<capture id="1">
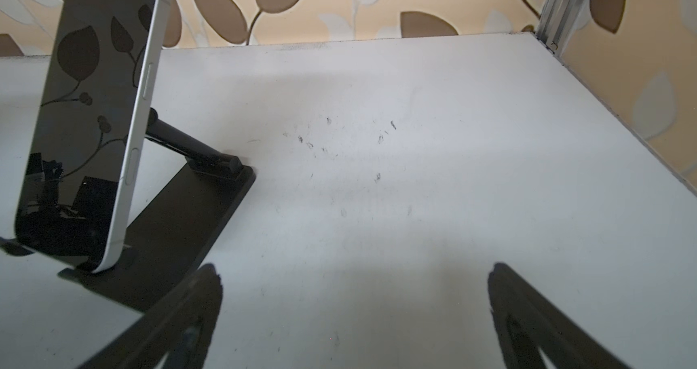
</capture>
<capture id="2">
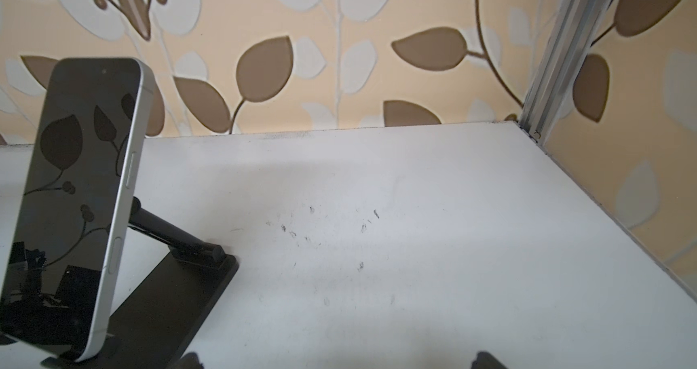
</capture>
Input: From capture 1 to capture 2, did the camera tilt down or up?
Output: up
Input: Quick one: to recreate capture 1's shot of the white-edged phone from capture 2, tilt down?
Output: yes
